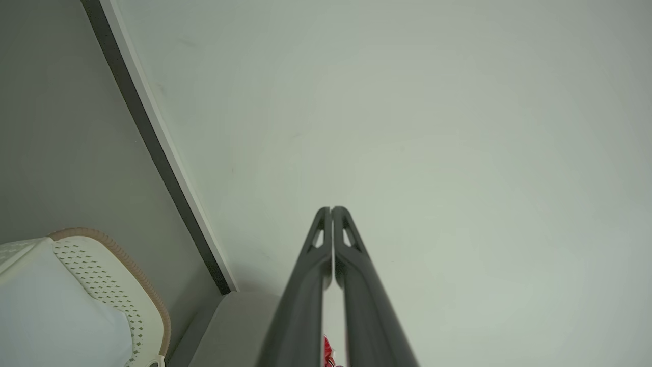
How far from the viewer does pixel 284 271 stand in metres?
0.81

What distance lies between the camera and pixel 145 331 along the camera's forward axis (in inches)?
17.37

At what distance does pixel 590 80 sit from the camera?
451 millimetres

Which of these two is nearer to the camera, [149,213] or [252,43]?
[252,43]

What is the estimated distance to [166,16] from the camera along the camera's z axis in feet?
1.50

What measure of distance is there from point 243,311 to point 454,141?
0.67m

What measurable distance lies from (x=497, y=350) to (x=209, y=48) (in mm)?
1383

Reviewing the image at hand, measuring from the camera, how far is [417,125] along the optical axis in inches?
20.92

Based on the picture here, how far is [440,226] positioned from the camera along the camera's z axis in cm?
66.8

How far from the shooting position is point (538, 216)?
2.038ft

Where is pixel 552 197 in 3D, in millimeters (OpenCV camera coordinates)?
(553, 7, 588)

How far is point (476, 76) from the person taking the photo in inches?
18.59

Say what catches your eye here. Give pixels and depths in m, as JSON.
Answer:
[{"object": "basket", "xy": [123, 285], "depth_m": 0.403}]

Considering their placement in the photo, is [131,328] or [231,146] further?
[231,146]

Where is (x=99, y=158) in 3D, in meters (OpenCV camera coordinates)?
(-0.456, -0.073, 0.483)

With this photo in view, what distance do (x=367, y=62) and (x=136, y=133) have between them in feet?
1.78

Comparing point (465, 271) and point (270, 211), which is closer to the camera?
point (270, 211)

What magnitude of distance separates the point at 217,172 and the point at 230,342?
417 millimetres
